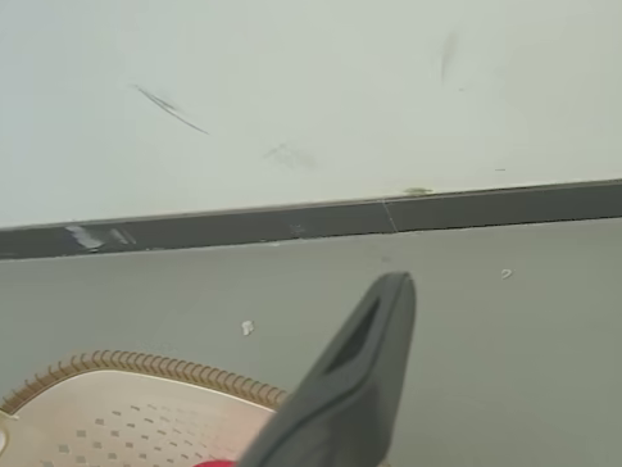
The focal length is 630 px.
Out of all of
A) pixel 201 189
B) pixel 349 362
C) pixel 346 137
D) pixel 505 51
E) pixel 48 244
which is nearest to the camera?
pixel 349 362

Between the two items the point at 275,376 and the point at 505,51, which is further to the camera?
the point at 275,376

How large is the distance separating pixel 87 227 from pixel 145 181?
11.9 cm

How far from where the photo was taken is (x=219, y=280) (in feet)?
2.241

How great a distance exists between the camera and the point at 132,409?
46.6 centimetres

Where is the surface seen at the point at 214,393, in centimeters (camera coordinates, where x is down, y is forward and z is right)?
(9.4, 40.1, -5.4)

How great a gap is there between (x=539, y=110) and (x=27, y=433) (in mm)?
412

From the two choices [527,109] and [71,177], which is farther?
[71,177]

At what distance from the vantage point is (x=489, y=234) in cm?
58.1

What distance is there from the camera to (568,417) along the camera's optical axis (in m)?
0.431

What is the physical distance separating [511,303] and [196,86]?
312mm

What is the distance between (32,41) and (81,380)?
0.938 ft

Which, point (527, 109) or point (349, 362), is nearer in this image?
point (349, 362)

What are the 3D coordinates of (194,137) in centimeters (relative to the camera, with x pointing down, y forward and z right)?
(-8.4, 61.5, -9.7)

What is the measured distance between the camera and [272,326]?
2.010 ft

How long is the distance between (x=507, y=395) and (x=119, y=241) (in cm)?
46.8

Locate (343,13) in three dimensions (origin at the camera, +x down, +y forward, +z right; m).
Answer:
(-0.156, 0.470, 0.023)

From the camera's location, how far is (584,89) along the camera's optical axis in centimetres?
44.9

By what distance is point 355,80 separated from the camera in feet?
1.676

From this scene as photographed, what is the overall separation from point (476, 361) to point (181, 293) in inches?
12.68

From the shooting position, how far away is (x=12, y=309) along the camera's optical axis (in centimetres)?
77.7

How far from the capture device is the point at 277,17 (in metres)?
0.492

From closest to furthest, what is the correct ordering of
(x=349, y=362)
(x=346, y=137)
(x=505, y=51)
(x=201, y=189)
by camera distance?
(x=349, y=362) < (x=505, y=51) < (x=346, y=137) < (x=201, y=189)
